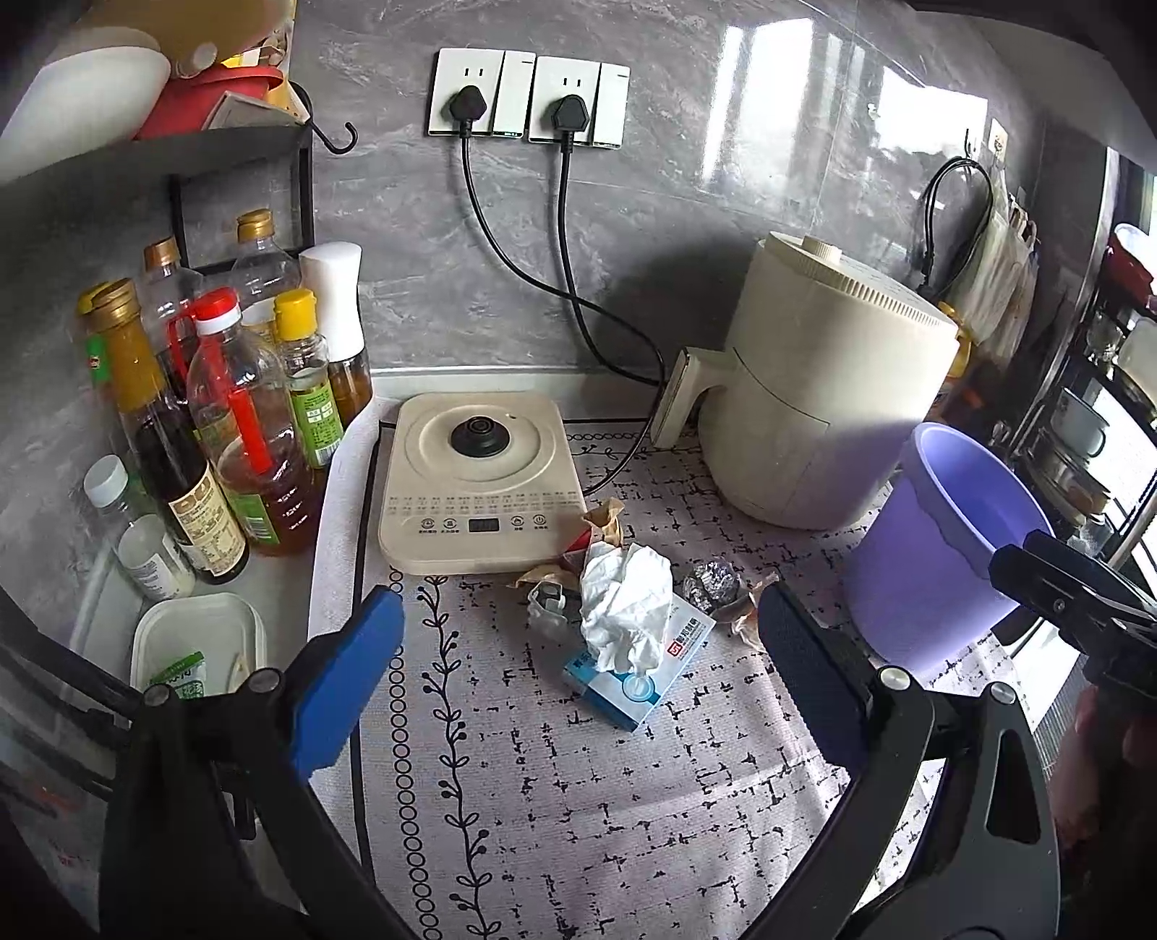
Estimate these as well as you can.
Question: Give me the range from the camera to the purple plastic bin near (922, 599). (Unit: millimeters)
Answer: The depth is 256 mm.

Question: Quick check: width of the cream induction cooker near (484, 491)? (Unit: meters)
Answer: About 0.170 m.

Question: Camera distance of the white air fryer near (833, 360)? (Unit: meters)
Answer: Approximately 0.302 m.

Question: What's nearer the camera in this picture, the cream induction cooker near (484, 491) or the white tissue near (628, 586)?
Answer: The white tissue is closer.

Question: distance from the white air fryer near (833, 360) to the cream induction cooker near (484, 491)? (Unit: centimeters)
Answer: 30.7 cm

